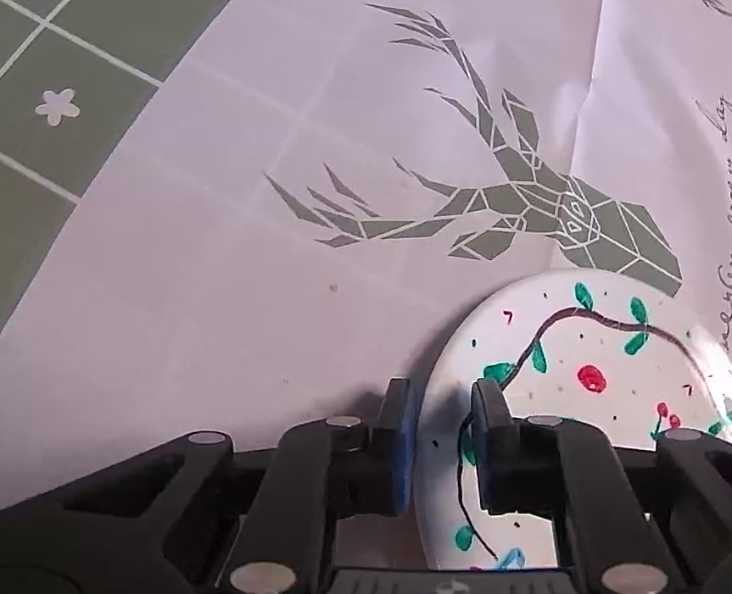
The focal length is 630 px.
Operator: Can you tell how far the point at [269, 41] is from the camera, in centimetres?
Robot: 20.0 cm
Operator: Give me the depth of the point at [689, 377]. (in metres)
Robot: 0.198 m
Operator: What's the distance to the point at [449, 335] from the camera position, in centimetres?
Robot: 18.6 cm
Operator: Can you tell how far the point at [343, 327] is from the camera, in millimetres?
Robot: 176 mm
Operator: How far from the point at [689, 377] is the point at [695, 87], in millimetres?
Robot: 172 mm
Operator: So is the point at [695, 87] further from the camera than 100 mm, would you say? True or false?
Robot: true
